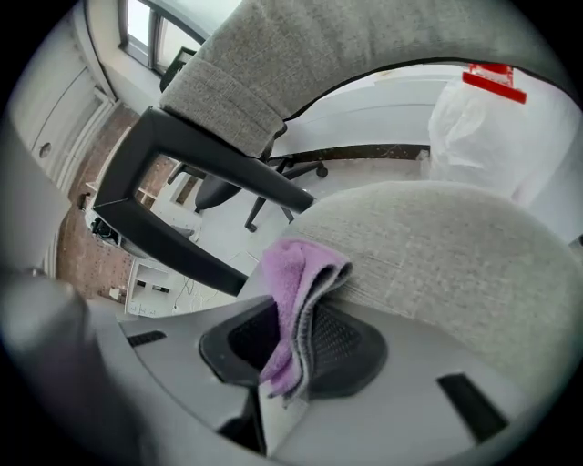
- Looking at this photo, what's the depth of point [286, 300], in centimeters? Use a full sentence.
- From the lens, point [286, 300] is about 9.0 centimeters away.
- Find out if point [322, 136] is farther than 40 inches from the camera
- No.
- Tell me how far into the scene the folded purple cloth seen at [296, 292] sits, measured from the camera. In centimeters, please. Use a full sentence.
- From the viewpoint of this photo, the folded purple cloth seen at [296, 292] is 9.2 centimeters away.
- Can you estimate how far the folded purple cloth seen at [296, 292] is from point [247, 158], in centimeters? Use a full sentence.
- Between point [247, 158] and the folded purple cloth seen at [296, 292], the distance is 13.8 centimeters.
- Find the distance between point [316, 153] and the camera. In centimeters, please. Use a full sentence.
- The camera sees point [316, 153] at a depth of 86.9 centimeters.
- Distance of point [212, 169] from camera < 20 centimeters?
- Yes.
